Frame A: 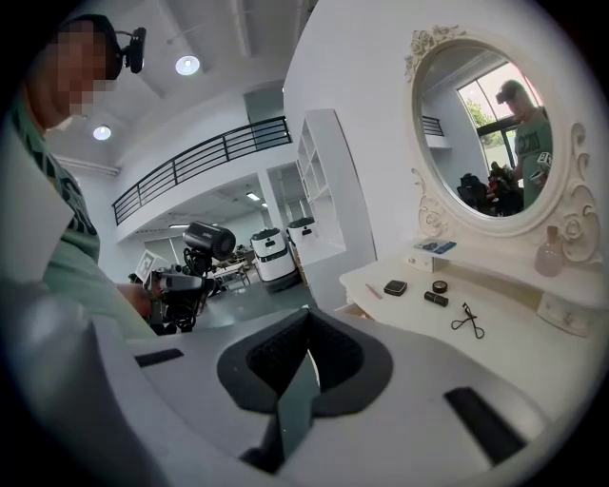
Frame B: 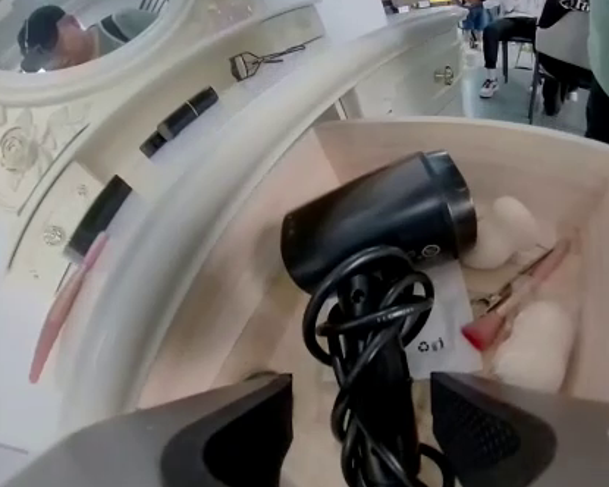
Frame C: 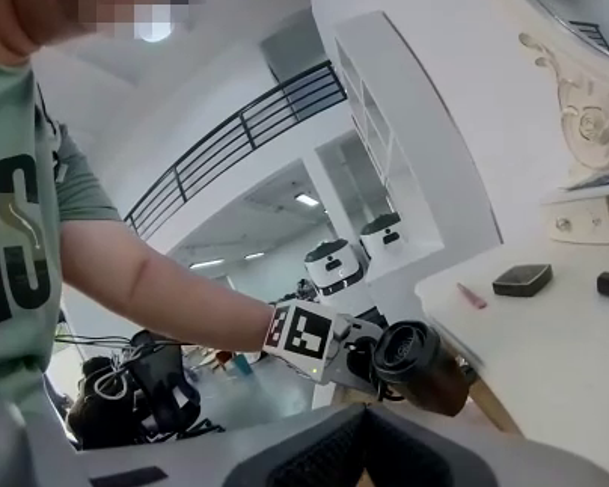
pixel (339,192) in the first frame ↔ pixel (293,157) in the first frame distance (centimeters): 242
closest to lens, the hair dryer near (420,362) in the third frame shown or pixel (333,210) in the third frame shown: hair dryer near (420,362) in the third frame shown
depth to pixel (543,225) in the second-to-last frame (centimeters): 11
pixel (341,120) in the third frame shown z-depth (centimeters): 298
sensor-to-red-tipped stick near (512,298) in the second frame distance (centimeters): 10
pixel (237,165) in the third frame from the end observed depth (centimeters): 279
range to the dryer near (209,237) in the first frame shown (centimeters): 27
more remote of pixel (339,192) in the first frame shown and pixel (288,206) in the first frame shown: pixel (288,206) in the first frame shown
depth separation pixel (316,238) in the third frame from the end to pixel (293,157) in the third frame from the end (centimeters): 88
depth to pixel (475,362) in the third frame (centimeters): 16
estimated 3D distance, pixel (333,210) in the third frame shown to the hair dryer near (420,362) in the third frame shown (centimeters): 298
